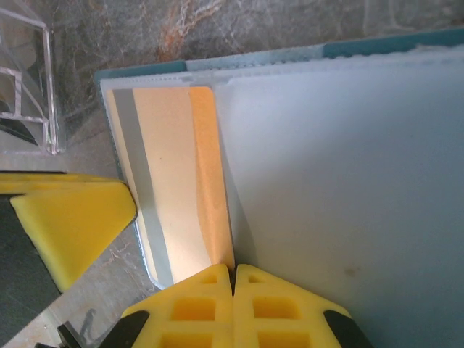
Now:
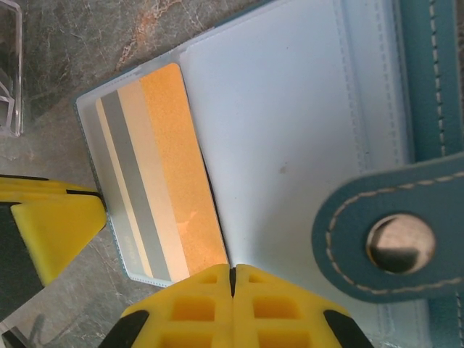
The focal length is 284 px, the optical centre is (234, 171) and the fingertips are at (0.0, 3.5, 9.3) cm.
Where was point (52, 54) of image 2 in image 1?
[78, 74]
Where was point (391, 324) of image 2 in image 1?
out of view
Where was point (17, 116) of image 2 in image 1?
[52, 134]
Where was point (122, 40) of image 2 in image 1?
[146, 61]
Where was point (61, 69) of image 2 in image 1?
[87, 91]
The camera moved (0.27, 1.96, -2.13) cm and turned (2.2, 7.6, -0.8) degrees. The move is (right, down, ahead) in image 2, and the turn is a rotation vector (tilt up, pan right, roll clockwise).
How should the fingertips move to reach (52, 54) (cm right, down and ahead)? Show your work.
Same point in image 1: (78, 74)
Lens distortion: small
With the camera's turn undone = (78, 74) rotated by (-2.2, -7.6, 0.8) degrees = (29, 76)
Shift in x = 29 - 52 = -23 px
Pixels from centre = 29 - 234 = -205 px
Depth = (focal length * move right - pixels from centre * move ahead) / shift = (284 * 0.27 - (-205) * (-2.13)) / (-23) = (76.68 - 436.65) / (-23) = -359.97 / (-23) = 15.7 cm
Right of the camera: about -10.2 cm
Down from the camera: about -6.6 cm
Offset = (right, down, depth) - fingertips = (-10.2, -6.6, 15.7) - (0.0, 3.5, 9.3) = (-10.2, -10.1, 6.4) cm
Is that point where the fingertips would close? no
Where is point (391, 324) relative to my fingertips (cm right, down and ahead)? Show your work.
Same point in image 1: out of view, so can't triangulate
Estimated depth: about 8.1 cm
Right of the camera = (x - centre x) * depth / focal length = (391 - 234) * 8.1 / 284 = 4.5 cm
Down from the camera = (y - centre y) * depth / focal length = (324 - 171) * 8.1 / 284 = 4.4 cm
Offset = (right, down, depth) - fingertips = (4.5, 4.4, 8.1) - (0.0, 3.5, 9.3) = (4.5, 0.9, -1.2) cm
Is that point where the fingertips would close? maybe
